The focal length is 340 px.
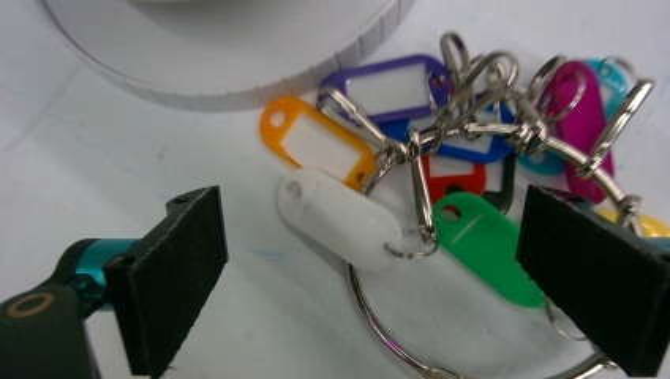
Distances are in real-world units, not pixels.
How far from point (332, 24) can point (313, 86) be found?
2.2 centimetres

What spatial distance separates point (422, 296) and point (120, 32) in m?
0.15

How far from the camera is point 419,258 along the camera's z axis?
4.29 inches

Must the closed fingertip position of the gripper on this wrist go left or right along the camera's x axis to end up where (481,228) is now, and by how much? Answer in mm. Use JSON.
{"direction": "right", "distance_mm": 38}

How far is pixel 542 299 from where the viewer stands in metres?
0.11

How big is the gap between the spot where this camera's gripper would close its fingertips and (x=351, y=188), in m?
0.01

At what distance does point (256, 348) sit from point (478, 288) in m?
0.08

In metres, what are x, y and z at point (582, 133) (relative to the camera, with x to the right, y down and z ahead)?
(0.077, -0.017, 0.106)

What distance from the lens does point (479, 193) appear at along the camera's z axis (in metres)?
0.12

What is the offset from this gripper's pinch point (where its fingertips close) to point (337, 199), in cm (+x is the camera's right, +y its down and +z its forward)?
(-0.8, -0.3, 0.7)

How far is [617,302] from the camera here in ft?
0.20

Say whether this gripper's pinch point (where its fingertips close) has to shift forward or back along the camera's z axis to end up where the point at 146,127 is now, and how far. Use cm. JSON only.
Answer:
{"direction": "forward", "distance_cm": 2.4}

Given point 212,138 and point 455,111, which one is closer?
point 455,111

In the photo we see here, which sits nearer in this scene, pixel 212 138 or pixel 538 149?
pixel 538 149

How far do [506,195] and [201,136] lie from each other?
114 millimetres

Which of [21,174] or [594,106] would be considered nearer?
[594,106]

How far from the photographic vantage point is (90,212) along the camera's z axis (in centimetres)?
13.3

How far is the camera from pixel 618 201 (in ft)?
0.33

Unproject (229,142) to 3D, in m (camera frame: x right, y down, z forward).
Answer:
(-0.040, -0.018, 0.132)

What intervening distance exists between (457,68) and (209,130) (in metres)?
0.10

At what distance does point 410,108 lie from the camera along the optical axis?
12.0cm

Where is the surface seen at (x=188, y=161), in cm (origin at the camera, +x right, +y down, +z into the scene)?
(-5.7, -1.0, 13.3)

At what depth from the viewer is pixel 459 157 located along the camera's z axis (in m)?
0.12

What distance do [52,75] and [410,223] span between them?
6.25 inches

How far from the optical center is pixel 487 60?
0.11 m
